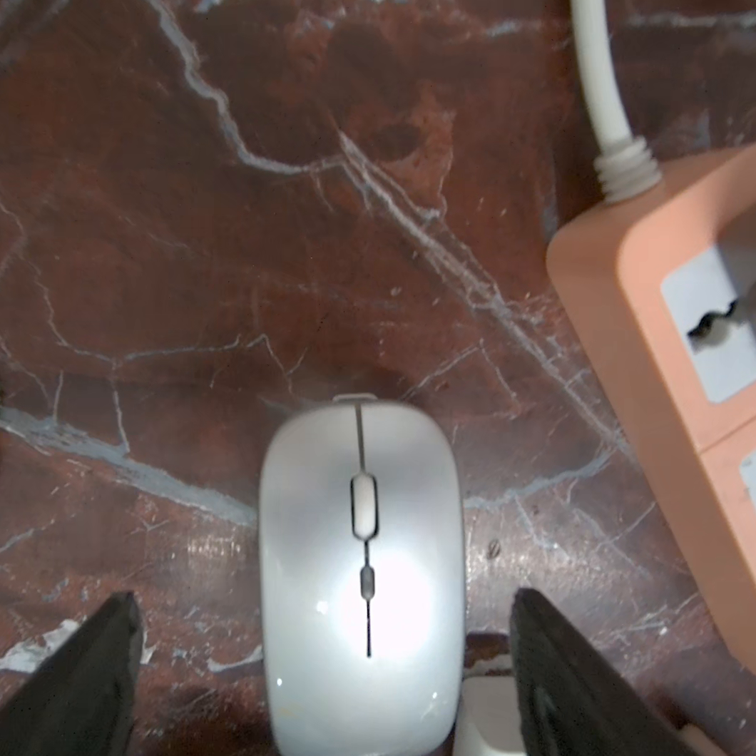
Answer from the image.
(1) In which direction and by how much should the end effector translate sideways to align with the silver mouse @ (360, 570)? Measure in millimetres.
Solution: 9 millimeters to the right.
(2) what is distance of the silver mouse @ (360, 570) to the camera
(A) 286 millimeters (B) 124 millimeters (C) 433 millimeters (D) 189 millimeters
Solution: B
